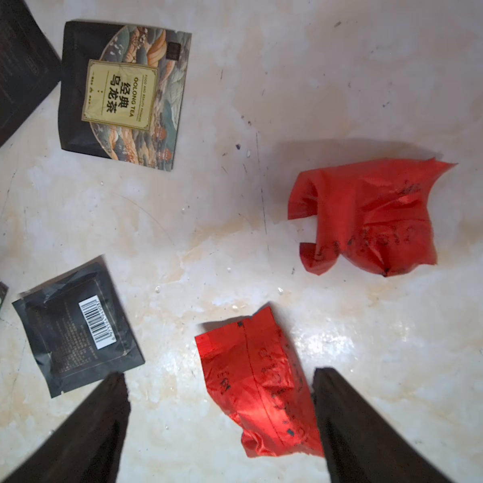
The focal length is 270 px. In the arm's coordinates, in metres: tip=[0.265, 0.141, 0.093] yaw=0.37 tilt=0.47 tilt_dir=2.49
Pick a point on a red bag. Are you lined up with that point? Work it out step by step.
Red bag: at (252, 371)
Spot straight below the gripper: (252, 312)
Gap right in the picture ≈ 0.003 m
Gap up in the picture ≈ -0.026 m
Picture right, in the arm's axes = (cos(yaw), sin(yaw)) = (cos(0.37), sin(0.37)) = (0.932, 0.362)
Picture up, in the arm's axes = (-sin(yaw), cos(yaw)) = (-0.362, 0.932)
Move = gap right · picture right + gap up · picture up = 0.003 · (0.932, 0.362) + (-0.026) · (-0.362, 0.932) = (0.012, -0.023) m
New position = tip + move = (0.265, 0.141) + (0.012, -0.023) = (0.277, 0.118) m
Length of the move = √(0.012² + (-0.023)²) = 0.026 m
Lined up (within 0.02 m)? 0.026 ≥ 0.02, so no
